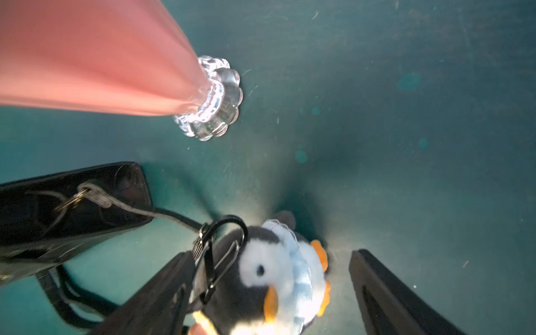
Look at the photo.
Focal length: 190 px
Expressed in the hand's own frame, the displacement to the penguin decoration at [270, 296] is 2 millimetres to the left, 30 millimetres down and 6 millimetres forward.
